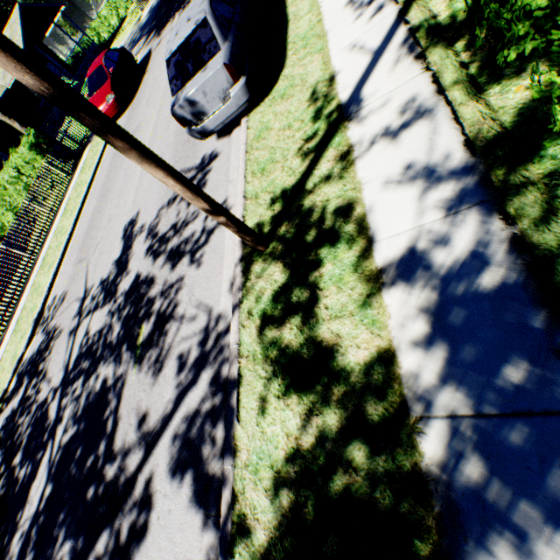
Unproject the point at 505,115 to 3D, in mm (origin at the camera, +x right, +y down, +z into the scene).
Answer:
(2340, -1704, 2908)

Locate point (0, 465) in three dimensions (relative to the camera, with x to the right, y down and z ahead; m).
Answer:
(-6.75, 4.47, 6.76)

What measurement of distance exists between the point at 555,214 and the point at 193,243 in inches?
201

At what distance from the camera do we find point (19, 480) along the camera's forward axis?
233 inches

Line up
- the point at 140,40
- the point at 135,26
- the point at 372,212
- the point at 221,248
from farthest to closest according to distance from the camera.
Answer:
the point at 135,26 → the point at 140,40 → the point at 221,248 → the point at 372,212

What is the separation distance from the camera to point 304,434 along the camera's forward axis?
2.77 m

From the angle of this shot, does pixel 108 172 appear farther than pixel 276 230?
Yes

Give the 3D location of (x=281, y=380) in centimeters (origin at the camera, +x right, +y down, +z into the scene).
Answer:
(1, 112, 314)

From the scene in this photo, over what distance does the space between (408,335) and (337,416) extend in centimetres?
101

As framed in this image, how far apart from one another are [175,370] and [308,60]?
612cm

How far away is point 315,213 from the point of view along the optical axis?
379 centimetres

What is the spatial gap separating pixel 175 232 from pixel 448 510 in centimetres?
602

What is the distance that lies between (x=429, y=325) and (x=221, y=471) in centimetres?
283

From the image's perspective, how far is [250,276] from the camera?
4.06m

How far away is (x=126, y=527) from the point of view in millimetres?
3785

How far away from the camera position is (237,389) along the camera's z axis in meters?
3.44

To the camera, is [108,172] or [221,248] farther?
[108,172]

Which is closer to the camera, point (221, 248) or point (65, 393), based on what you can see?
point (221, 248)

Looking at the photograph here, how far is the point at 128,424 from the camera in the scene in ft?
15.0

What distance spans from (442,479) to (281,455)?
56.6 inches

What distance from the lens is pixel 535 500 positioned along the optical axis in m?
1.78

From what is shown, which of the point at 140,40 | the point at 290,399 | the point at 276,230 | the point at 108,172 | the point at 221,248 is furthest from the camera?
the point at 140,40

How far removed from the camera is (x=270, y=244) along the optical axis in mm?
4062
